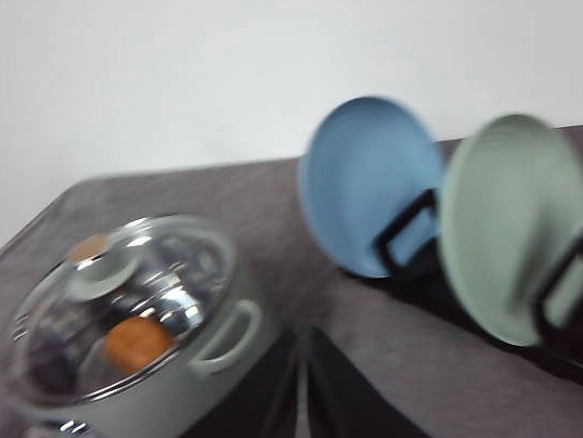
Could you estimate how far the spot at <541, 379> is from the camera? In cm, please.
Answer: 42.0
Answer this for the image: the spot at <545, 82> closer to the camera than the spot at <186, 138>?
Answer: yep
What's the distance from my viewpoint to the spot at <397, 0>? In cm, please.
Answer: 67.3
Where along the depth axis is the spot at <188, 200>, counting from the camera? In cm, please.
Answer: 88.7
Would the spot at <350, 40> be farther from the viewpoint than the spot at <16, 125>?
Answer: nope
How distant is the spot at <545, 82> from the spot at <186, 138>? In cm, please.
Answer: 62.0
